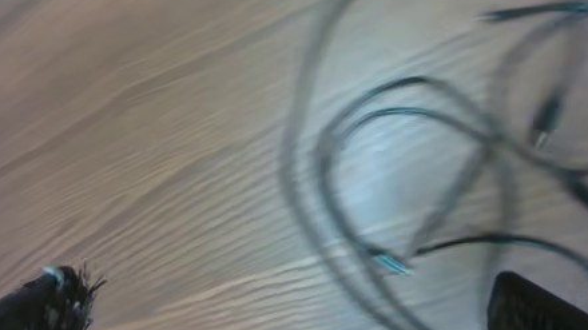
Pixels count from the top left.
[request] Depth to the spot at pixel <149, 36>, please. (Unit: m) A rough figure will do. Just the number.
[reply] 0.44
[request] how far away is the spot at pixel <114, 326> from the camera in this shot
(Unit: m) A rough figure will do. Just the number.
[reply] 0.46
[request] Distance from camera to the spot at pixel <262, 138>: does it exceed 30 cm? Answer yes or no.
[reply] yes
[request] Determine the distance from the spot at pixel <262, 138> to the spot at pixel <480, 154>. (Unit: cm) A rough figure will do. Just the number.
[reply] 19
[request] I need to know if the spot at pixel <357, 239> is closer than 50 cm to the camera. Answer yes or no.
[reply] yes
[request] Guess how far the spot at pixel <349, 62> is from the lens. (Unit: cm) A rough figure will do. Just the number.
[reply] 38
